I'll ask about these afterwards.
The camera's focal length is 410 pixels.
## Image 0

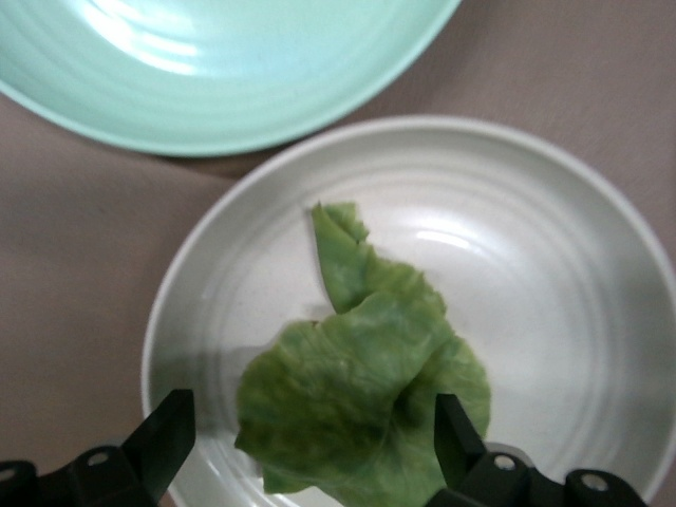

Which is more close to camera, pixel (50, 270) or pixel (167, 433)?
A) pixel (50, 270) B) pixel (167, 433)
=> B
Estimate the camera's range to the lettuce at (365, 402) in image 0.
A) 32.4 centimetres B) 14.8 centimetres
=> B
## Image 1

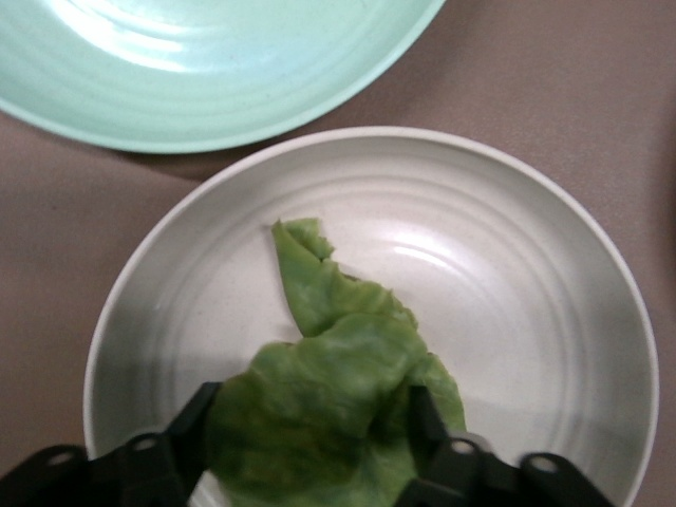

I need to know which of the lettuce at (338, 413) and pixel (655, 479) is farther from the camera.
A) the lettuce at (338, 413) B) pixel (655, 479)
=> B
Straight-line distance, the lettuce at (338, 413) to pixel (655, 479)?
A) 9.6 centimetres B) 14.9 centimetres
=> B
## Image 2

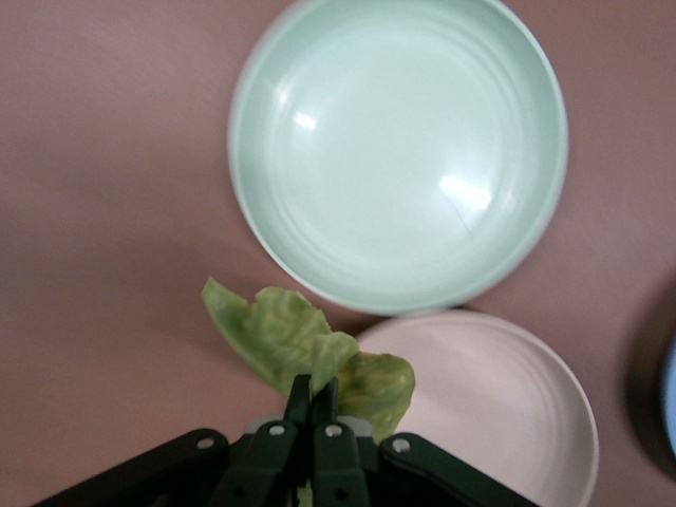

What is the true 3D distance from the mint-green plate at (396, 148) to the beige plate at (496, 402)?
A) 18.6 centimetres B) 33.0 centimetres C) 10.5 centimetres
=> A
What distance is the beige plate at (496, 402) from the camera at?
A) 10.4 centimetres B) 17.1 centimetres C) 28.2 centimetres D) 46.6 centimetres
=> C
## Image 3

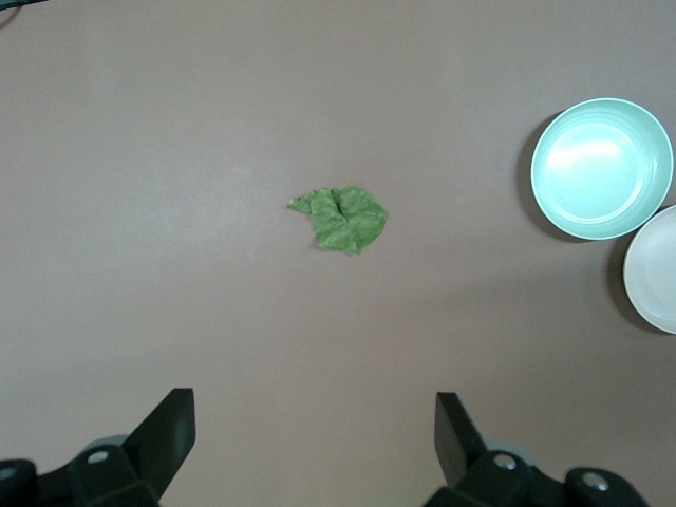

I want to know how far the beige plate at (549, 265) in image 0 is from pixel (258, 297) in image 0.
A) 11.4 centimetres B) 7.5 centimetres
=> A
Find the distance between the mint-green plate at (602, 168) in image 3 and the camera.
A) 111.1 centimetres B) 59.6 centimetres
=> B
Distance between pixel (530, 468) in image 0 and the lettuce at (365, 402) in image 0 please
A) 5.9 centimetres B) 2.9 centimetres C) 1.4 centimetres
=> A
